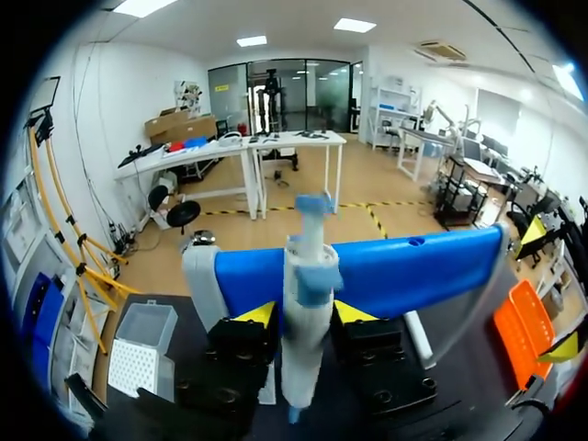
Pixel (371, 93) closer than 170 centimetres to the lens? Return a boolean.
False

